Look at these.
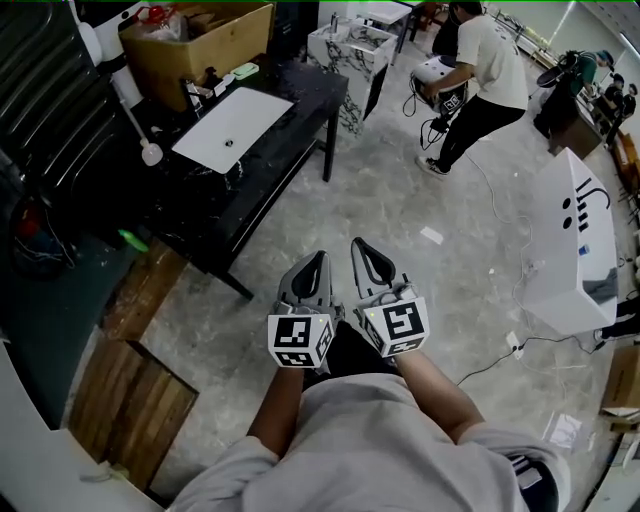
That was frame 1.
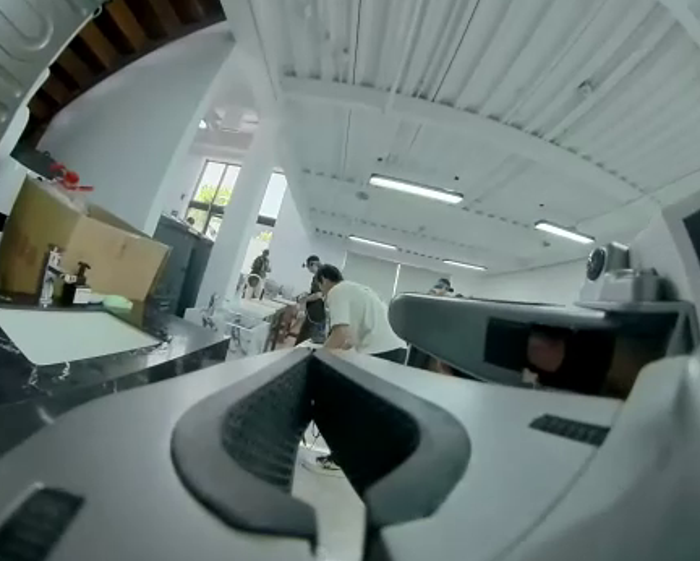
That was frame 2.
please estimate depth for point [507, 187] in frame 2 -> 2783 millimeters
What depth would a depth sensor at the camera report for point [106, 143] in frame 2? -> 989 millimeters
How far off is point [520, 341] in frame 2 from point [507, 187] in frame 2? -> 3539 millimeters
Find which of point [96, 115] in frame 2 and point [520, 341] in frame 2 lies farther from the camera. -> point [96, 115] in frame 2
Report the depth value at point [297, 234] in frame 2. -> 4552 millimeters
